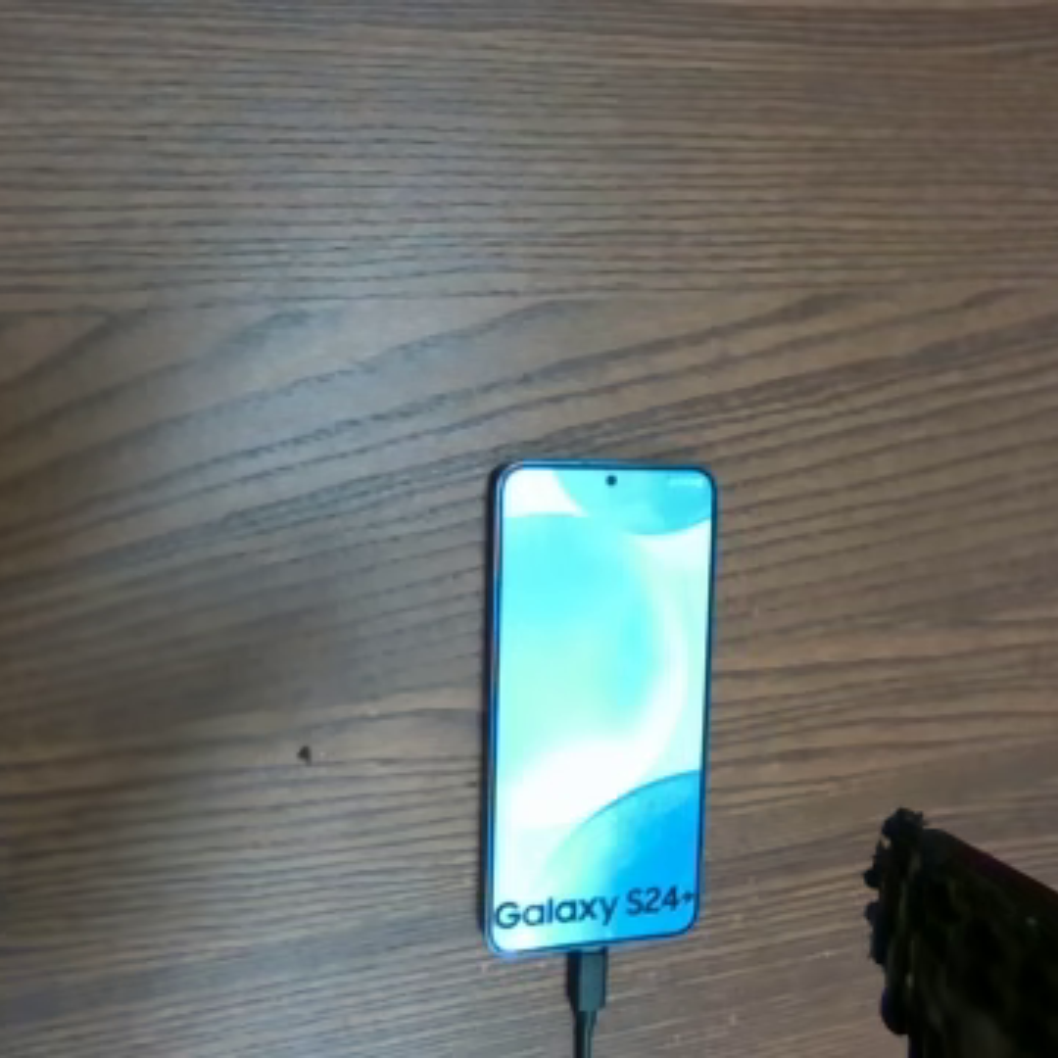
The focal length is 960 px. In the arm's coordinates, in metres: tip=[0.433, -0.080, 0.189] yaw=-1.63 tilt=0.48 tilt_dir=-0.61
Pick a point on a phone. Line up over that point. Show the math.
Phone: at (601, 577)
Going straight down, the gripper lands at: (255, 611)
Gap right in the image ≈ 0.107 m
Gap up in the image ≈ 0.009 m
Image right, in the arm's axes = (cos(yaw), sin(yaw)) = (cos(-1.63), sin(-1.63)) = (-0.059, -0.998)
Image up, in the arm's axes = (-sin(yaw), cos(yaw)) = (0.998, -0.059)
Move = gap right × image right + gap up × image up = 0.107 × (-0.059, -0.998) + 0.009 × (0.998, -0.059) = (0.003, -0.107) m
Target = tip + move = (0.433, -0.080) + (0.003, -0.107) = (0.436, -0.187) m
Distance to move = √(0.003² + (-0.107)²) = 0.107 m
Lined up already (within 0.02 m)? 0.107 ≥ 0.02, so no
